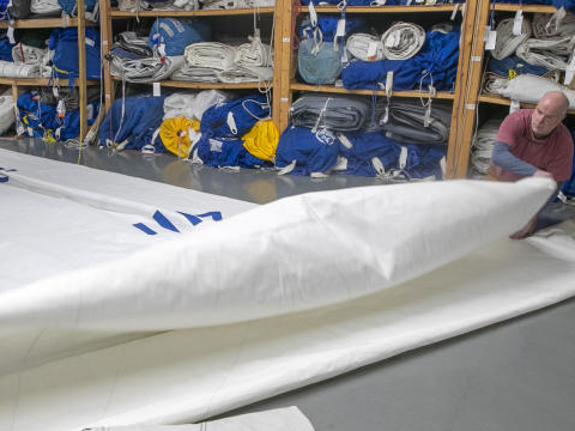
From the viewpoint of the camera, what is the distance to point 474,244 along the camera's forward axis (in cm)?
240

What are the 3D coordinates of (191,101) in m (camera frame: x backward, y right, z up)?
(-4.97, -0.89, 1.05)

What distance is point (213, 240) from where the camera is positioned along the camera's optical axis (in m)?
1.88

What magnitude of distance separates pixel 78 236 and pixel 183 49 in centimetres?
252

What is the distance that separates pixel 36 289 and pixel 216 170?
3078mm

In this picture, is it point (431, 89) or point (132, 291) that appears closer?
point (132, 291)

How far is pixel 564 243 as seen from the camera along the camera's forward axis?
9.74ft

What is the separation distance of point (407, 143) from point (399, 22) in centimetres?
89

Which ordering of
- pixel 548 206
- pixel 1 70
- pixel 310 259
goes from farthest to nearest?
pixel 1 70
pixel 548 206
pixel 310 259

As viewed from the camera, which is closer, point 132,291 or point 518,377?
point 132,291

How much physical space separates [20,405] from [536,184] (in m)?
2.19

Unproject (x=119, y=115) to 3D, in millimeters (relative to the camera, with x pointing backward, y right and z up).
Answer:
(-5153, -1633, 971)

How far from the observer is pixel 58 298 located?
1.53m

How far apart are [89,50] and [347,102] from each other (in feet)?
8.74

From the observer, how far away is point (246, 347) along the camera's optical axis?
1.97 m

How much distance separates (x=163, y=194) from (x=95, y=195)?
46cm

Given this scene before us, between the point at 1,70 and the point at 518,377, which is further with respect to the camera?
the point at 1,70

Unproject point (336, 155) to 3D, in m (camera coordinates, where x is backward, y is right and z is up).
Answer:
(-4.43, 0.36, 0.48)

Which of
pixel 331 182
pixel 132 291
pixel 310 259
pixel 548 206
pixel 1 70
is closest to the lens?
pixel 132 291

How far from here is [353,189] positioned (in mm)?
2282

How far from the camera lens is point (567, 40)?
12.2 feet

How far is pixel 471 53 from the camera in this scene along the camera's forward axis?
394 cm

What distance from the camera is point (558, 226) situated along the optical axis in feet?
10.5
